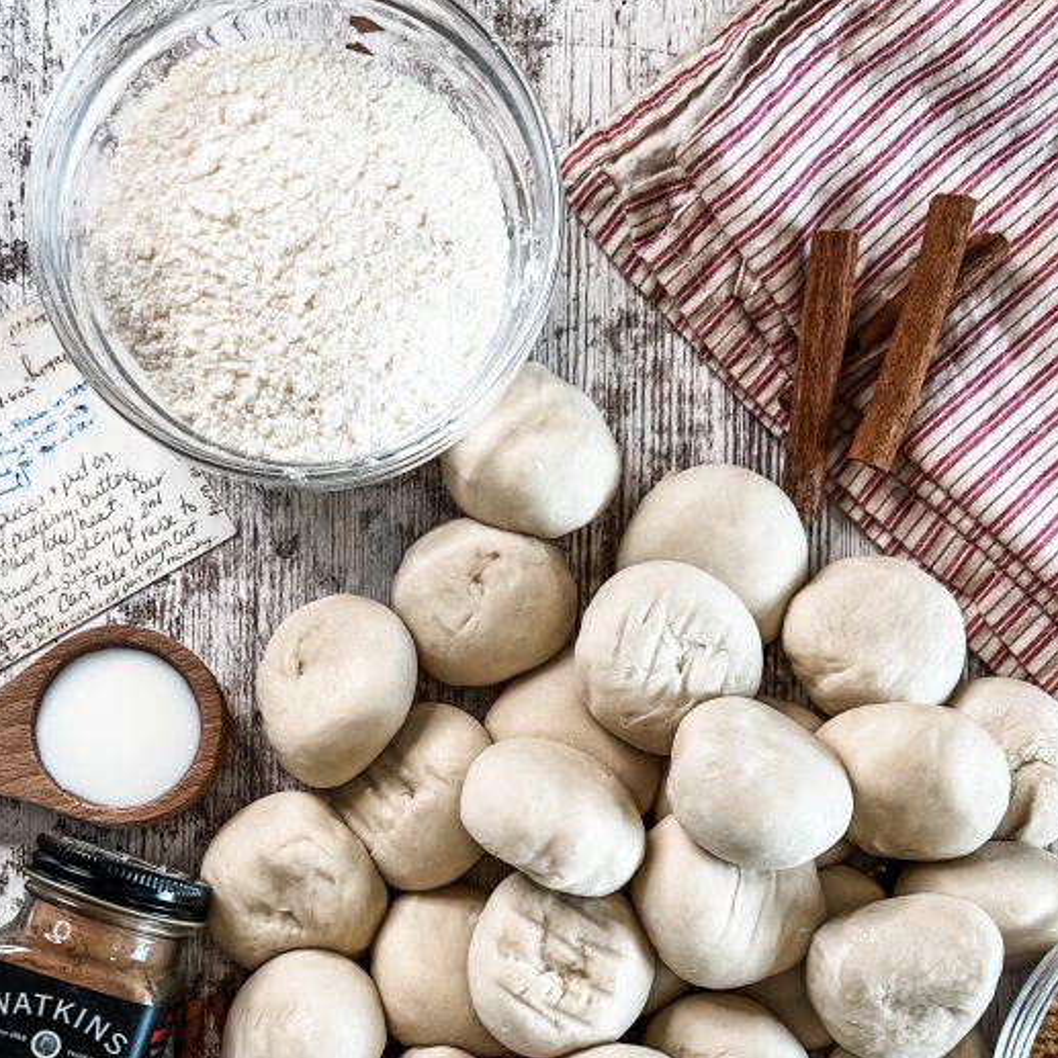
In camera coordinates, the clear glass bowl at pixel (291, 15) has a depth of 19 in.
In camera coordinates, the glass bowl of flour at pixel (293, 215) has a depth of 17 in.
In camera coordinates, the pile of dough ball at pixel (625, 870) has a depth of 18 in.
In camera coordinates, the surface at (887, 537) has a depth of 20 in.
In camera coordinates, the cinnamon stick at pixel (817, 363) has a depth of 19 in.
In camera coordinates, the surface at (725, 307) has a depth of 20 in.
